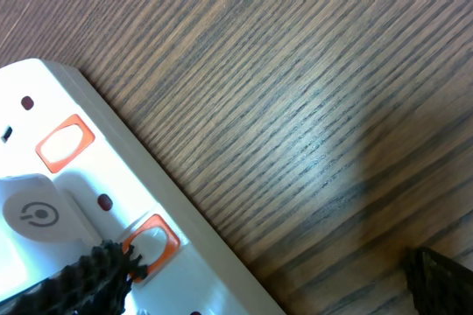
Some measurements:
1. Left or right of the gripper: the orange switch at pixel <153, 238>?
Left.
2. Is the strip at pixel <198, 254> on the gripper's right or left side?
Left.
3. Along the approach vector, what's the offset from the TCP to the orange switch at pixel <153, 238>? A rough figure will do.
1cm.
